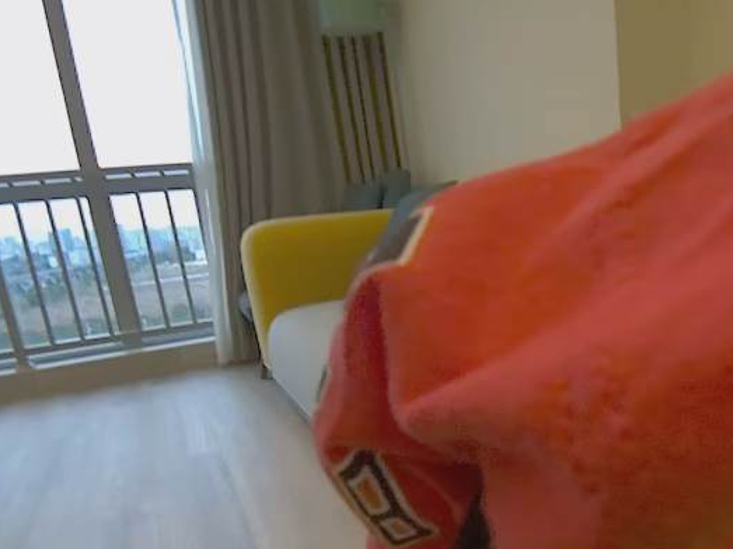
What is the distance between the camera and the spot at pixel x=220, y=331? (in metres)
About 3.75 meters
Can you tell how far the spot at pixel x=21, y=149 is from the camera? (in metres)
About 3.84 meters
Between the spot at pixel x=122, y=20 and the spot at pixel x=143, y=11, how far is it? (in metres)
About 0.11 meters
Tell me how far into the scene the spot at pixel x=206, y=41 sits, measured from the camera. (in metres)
About 3.71 meters
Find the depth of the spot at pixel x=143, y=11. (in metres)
About 3.92 meters
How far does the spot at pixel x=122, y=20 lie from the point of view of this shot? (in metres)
About 3.90 meters
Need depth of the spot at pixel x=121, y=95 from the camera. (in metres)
About 3.91 meters
